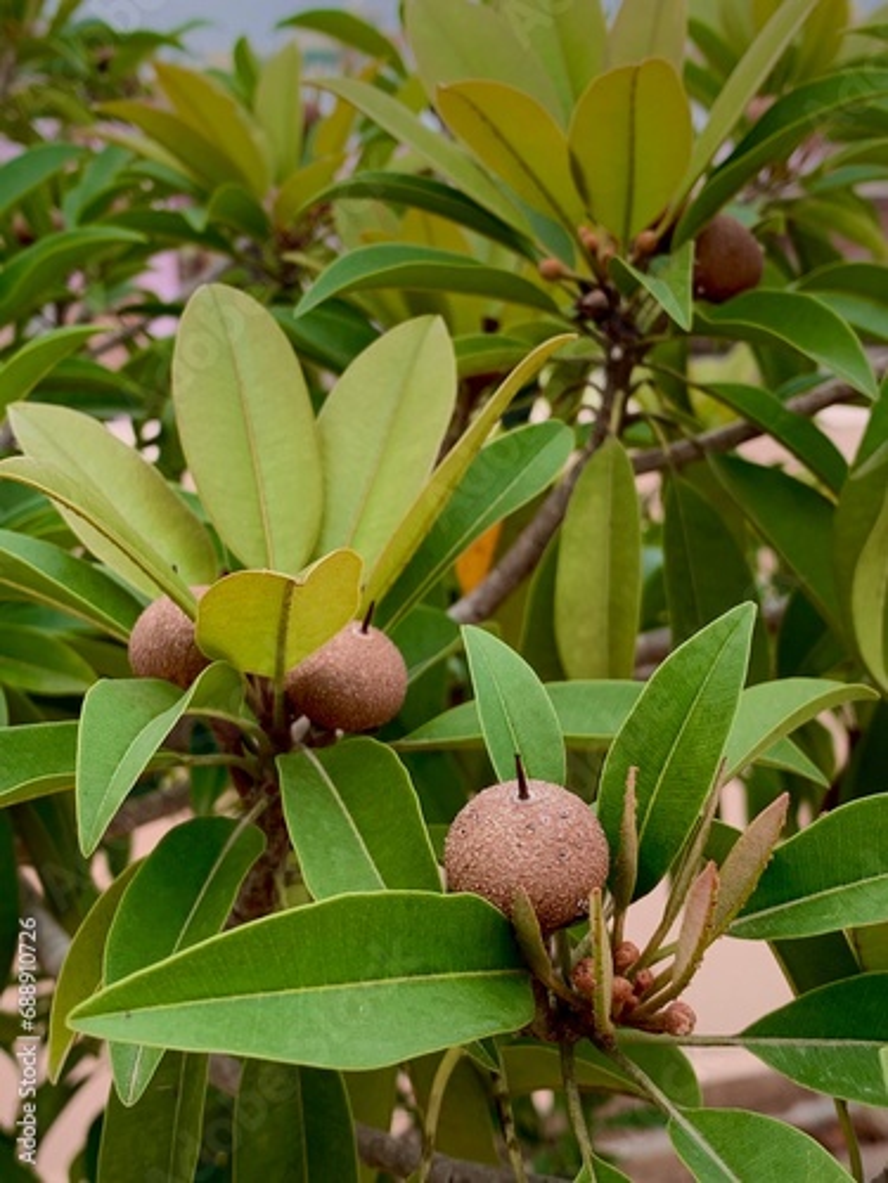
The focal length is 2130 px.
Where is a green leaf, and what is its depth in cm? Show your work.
Location: (332, 983)
Edge pixels: (72, 1016), (522, 964)
Size in the image = √((522 - 72)² + (1016 - 964)²) = 453 px
Actual size ≈ 9.9 cm
Distance = focal length × actual size / size in the image = 2130 × 9.9 / 453 = 46.5 cm
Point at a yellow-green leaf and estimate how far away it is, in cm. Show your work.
Location: (631, 145)
Edge pixels: (616, 237), (647, 60)
Size in the image = √((647 - 616)² + (237 - 60)²) = 180 px
Actual size ≈ 6.2 cm
Distance = focal length × actual size / size in the image = 2130 × 6.2 / 180 = 73.4 cm
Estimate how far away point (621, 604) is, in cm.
75.3
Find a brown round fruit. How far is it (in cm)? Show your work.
Location: (529, 850)
Edge pixels: (451, 826), (607, 871)
Size in the image = √((607 - 451)² + (871 - 826)²) = 162 px
Actual size ≈ 3.9 cm
Distance = focal length × actual size / size in the image = 2130 × 3.9 / 162 = 51.3 cm
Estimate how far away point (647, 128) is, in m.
0.727
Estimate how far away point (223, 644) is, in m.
0.547
